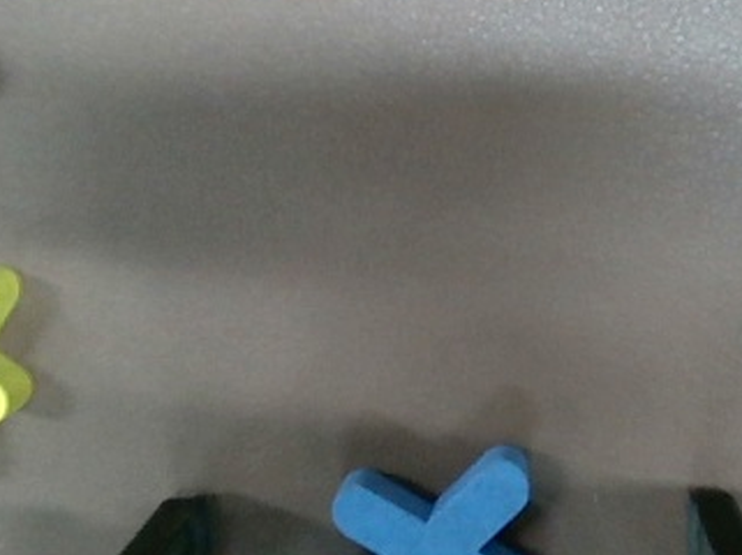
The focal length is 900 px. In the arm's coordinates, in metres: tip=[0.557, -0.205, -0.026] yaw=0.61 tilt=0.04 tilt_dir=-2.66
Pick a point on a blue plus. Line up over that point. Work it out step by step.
Blue plus: pixel (435, 546)
Going straight down, the gripper lands at: (449, 516)
Error right in the image ~ 0.000 m
Error up in the image ~ 0.007 m, after correcting for the viewing angle (in raw pixels, the point is below the landing spot)
Image right, in the arm's axes = (cos(yaw), sin(yaw)) = (cos(0.61), sin(0.61)) = (0.820, 0.573)
Image up, in the arm's axes = (-sin(yaw), cos(yaw)) = (-0.573, 0.820)
Move = error right * image right + error up * image up = 0.000 * (0.820, 0.573) + 0.007 * (-0.573, 0.820) = (-0.004, 0.006) m
Goal = tip + move = (0.557, -0.205) + (-0.004, 0.006) = (0.553, -0.199) m
Length of the move = sqrt((-0.004)**2 + 0.006**2) = 0.007 m
Lined up to begin with (within 0.02 m)? 0.007 < 0.02, so yes
